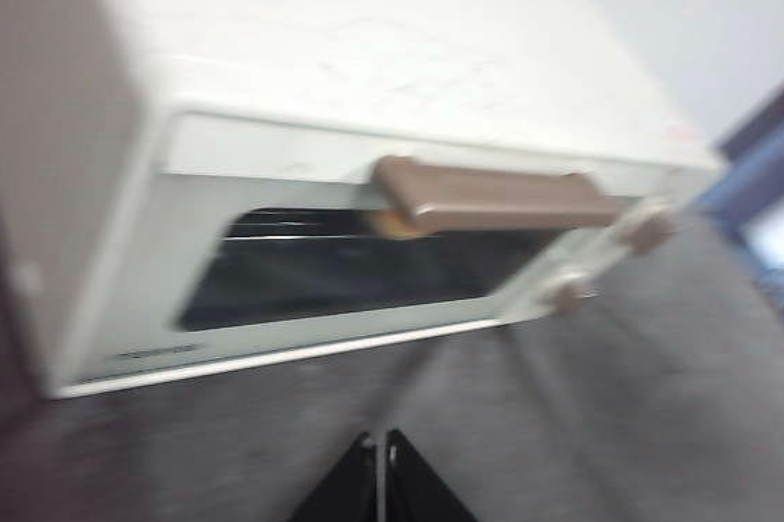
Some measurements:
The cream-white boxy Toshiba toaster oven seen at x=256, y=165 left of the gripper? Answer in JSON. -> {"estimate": true}
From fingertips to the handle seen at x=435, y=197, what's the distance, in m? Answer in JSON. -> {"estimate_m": 0.11}
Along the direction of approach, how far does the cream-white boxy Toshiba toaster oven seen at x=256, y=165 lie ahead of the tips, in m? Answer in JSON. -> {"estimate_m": 0.08}
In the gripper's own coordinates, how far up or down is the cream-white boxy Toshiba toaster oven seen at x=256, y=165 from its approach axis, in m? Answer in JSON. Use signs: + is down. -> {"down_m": -0.04}
